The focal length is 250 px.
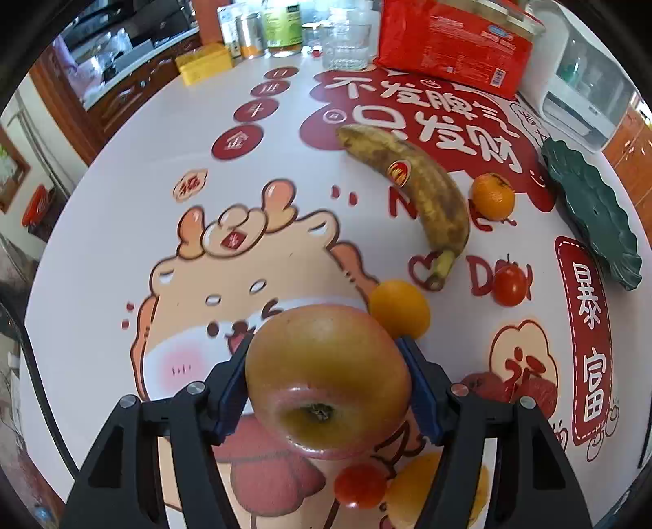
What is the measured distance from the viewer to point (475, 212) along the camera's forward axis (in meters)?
0.178

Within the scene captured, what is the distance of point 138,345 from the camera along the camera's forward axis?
14.0cm

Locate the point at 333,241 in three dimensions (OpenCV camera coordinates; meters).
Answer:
(0.006, -0.023, 0.168)

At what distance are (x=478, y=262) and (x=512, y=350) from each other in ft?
0.229

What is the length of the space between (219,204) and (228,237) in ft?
0.119

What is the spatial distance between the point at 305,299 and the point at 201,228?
0.102 m

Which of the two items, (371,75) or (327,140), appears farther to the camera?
(371,75)

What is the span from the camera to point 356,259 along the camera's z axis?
0.532ft

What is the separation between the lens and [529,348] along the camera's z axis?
13.2 centimetres

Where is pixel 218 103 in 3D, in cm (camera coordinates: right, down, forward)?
(-14.7, -23.8, 26.4)

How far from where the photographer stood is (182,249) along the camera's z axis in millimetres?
170

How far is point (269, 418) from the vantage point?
0.243ft

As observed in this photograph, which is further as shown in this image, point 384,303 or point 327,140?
point 327,140

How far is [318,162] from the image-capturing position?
0.200 m

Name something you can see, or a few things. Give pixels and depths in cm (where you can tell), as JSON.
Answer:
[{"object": "tangerine", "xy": [492, 196], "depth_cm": 15.3}, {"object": "table", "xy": [122, 195], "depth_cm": 20.3}, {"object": "spotted banana", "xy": [416, 191], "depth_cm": 15.9}, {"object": "small orange fruit", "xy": [399, 309], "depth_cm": 12.2}, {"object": "yellow-orange fruit", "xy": [412, 488]}, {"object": "reddish-yellow apple", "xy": [328, 374], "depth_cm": 6.8}]

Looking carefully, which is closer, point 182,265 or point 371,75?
point 182,265

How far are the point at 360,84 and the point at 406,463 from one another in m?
0.407

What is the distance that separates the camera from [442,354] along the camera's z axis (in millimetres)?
136
